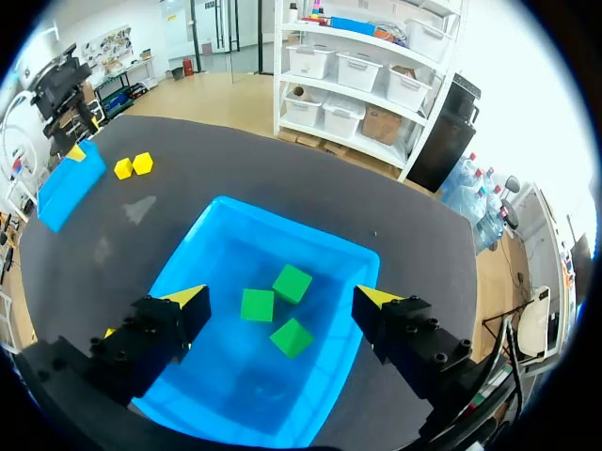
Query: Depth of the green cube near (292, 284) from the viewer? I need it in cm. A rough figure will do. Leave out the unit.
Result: 18
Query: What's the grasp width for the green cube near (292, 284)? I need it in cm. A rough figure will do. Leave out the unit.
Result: 3
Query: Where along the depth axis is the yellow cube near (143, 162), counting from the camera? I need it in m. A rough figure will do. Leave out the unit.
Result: 0.30
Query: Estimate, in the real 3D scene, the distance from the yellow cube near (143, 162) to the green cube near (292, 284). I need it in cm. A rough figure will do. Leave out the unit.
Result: 35
